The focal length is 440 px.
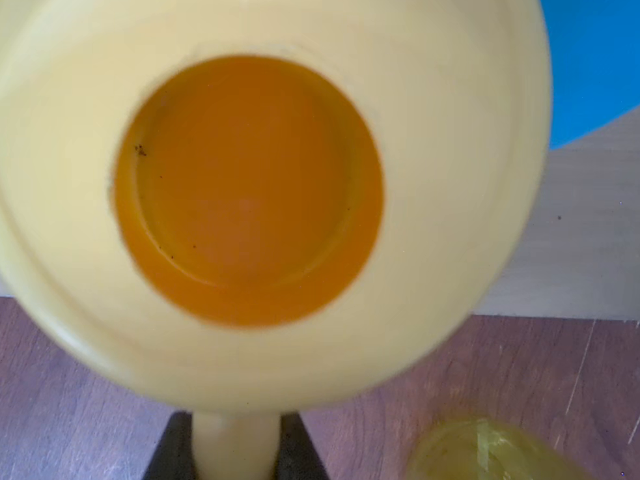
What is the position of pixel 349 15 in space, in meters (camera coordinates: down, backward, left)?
(-0.032, -0.065, -0.004)

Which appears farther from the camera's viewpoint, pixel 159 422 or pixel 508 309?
pixel 159 422

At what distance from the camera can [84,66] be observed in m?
0.059

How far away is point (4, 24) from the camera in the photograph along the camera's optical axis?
55 millimetres

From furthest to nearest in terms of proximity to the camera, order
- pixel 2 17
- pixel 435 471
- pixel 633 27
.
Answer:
pixel 435 471 > pixel 633 27 > pixel 2 17

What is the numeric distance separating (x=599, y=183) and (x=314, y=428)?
0.605ft

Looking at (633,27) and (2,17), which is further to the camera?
(633,27)

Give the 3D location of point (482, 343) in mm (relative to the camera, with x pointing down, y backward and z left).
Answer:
(54, -290, -92)

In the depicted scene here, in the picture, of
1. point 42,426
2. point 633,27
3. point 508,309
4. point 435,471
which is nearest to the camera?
point 633,27

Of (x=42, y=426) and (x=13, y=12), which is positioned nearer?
(x=13, y=12)

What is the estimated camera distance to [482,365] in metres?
0.289

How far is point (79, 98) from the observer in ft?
0.193

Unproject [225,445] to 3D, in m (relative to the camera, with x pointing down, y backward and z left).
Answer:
(0.032, -0.075, 0.016)

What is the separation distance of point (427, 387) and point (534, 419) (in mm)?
63

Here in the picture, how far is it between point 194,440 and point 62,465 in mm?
224

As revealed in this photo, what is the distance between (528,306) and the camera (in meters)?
0.208

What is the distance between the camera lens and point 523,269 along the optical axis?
21.0 cm

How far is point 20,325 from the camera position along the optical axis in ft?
0.778

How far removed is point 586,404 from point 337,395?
0.286m

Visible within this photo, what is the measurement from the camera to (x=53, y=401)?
241 millimetres

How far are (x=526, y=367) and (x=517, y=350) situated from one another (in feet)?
0.033

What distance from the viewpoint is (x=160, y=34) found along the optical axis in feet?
0.197

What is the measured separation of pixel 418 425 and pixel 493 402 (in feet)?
0.149
